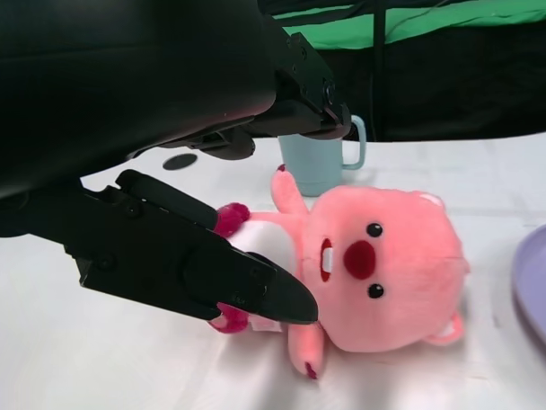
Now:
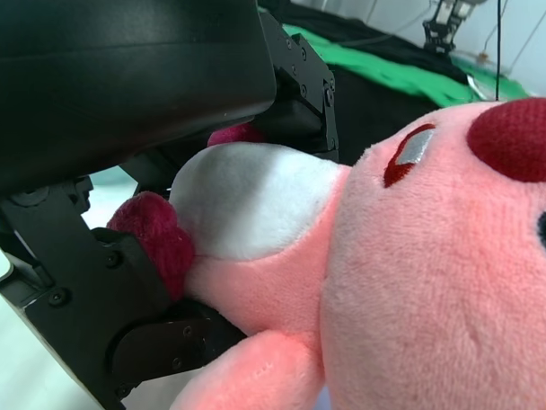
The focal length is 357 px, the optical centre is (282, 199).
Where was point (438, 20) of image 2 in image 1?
out of view
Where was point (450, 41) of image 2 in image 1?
out of view
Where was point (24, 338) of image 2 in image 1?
hidden
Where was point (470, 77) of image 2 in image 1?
out of view
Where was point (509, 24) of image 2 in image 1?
out of view
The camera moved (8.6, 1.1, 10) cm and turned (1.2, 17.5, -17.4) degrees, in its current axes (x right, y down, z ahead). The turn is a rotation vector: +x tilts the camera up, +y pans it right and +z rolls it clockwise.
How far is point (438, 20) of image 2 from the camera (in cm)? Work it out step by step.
In image 1: out of view, so can't triangulate
Depth by eye ≈ 100.8 cm
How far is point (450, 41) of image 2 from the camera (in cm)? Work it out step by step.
In image 1: out of view, so can't triangulate
Depth by eye ≈ 109.7 cm
